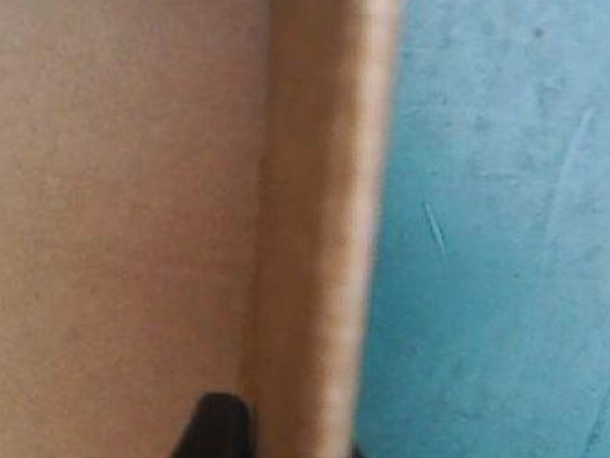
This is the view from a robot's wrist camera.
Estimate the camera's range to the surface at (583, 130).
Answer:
18.0cm
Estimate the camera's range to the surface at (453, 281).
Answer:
18.5cm
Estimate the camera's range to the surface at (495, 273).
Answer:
18.5cm
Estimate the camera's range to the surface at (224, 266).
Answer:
17.5cm
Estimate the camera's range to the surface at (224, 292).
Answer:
17.5cm
